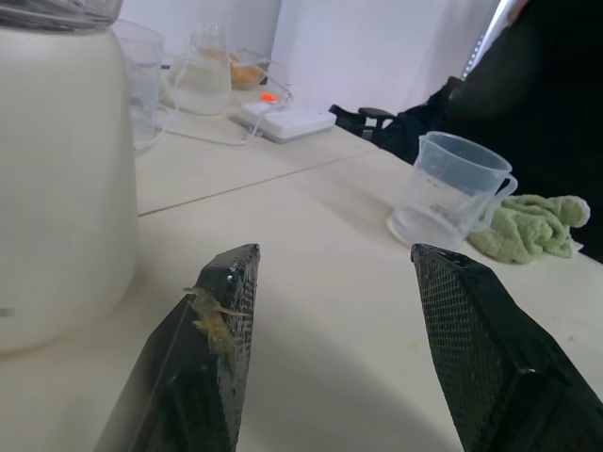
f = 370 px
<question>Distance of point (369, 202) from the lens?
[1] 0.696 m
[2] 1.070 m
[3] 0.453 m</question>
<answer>3</answer>
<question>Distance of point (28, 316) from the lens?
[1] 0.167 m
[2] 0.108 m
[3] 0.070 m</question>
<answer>1</answer>
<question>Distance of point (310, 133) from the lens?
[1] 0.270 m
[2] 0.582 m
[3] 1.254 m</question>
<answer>2</answer>
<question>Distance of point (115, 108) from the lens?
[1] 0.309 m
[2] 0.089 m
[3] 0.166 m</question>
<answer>3</answer>
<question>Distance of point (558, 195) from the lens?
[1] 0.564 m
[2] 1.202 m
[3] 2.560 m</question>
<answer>1</answer>
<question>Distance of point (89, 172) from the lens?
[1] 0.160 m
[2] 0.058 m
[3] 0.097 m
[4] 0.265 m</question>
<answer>1</answer>
